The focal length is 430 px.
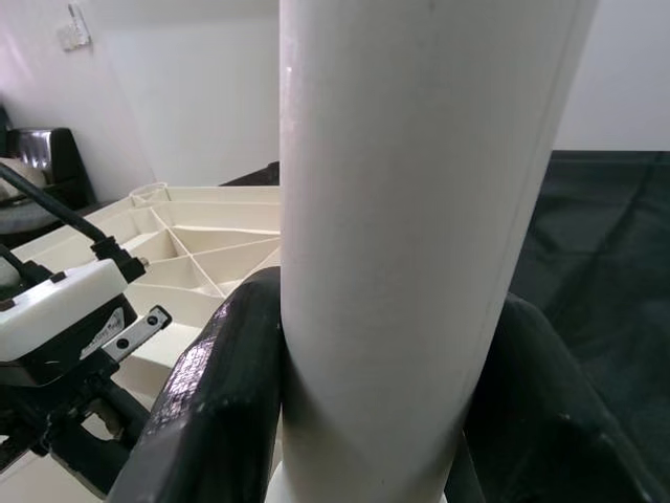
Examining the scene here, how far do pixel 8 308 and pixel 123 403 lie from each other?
8.8 cm

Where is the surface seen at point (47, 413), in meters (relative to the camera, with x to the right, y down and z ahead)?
(-0.130, 0.076, 0.190)

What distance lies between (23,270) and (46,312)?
8.4 cm

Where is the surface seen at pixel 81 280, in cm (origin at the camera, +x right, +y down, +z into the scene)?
(-9.9, 1.3, 16.3)

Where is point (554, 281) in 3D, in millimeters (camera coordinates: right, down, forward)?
(195, 32, 372)

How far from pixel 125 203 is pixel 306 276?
1.839 feet

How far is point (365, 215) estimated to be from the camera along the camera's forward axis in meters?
0.053

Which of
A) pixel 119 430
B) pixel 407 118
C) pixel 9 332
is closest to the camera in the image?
pixel 407 118

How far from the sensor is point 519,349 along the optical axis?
6.3cm

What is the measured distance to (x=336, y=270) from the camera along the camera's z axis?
56 millimetres

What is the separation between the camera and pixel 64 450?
19.6cm

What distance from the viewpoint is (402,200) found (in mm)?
52

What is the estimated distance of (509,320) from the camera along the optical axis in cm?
6.8

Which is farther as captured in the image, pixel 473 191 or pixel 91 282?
pixel 91 282

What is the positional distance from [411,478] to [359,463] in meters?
0.010

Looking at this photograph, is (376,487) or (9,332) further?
(9,332)

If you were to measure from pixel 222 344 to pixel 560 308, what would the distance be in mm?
336

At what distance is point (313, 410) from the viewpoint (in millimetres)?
66

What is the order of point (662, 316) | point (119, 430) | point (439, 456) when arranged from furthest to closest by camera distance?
point (662, 316)
point (119, 430)
point (439, 456)

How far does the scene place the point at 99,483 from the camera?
0.199m

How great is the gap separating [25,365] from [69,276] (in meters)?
0.037

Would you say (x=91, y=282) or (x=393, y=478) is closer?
(x=393, y=478)

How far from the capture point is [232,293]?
7.4 cm
